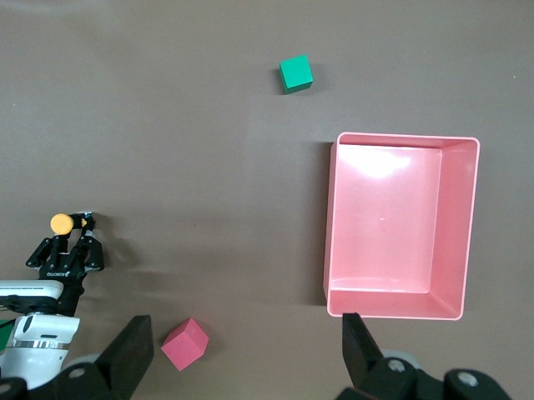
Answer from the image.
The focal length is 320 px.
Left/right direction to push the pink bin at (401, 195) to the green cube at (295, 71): left.
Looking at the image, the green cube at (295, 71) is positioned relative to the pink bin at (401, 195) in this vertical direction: up.
